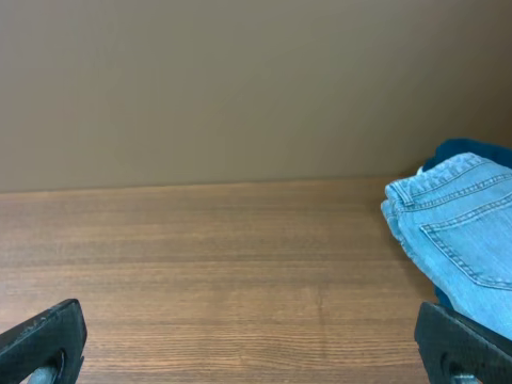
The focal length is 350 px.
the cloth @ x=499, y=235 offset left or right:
266 mm to the right
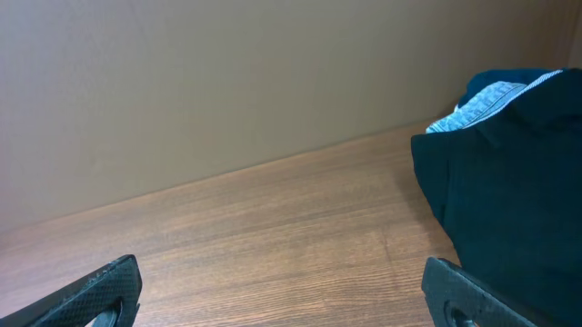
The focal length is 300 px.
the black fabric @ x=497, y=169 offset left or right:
240 mm to the right
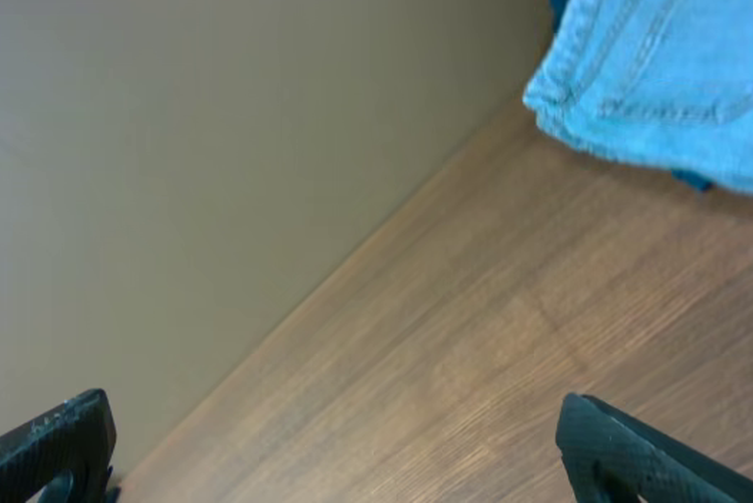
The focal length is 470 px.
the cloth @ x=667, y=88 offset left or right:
226 mm to the right
